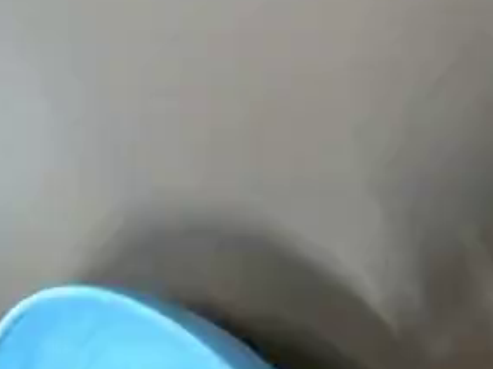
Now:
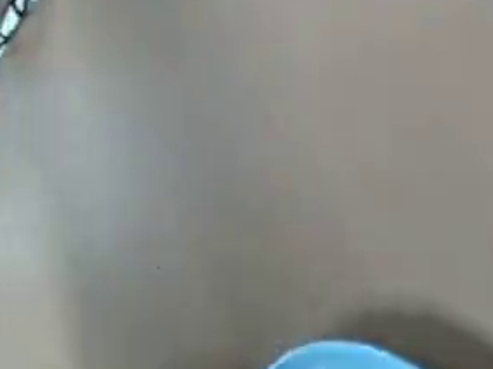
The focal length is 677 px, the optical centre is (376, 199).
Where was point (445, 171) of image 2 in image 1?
[71, 65]
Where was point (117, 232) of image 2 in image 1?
out of view
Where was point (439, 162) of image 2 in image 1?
[63, 53]
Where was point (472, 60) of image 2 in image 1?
out of view
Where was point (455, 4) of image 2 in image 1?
out of view
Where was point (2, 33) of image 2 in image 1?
out of view
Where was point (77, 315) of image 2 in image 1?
out of view
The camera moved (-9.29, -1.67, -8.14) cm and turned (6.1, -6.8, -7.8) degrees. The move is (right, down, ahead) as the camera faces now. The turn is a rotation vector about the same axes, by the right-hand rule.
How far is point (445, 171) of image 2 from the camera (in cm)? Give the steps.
Match in image 1: (71, 65)
Lens distortion: small
With the camera's turn undone = (71, 65) rotated by (-6.1, 6.8, 7.8) degrees = (182, 110)
Parallax in x = 182 − 445 = -263 px
Pixels from centre = 182 − 376 = -194 px
Depth = (focal length × move right − pixels from centre × move ahead) ÷ parallax = (677 × (-9.29) − (-194) × (-8.14)) ÷ (-263) = (-6289.33 − 1579.16) ÷ (-263) = -7868.49 ÷ (-263) = 29.9 cm
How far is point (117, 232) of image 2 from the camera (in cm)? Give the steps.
Match in image 1: out of view, so can't triangulate
Estimated depth ≈ 49.0 cm
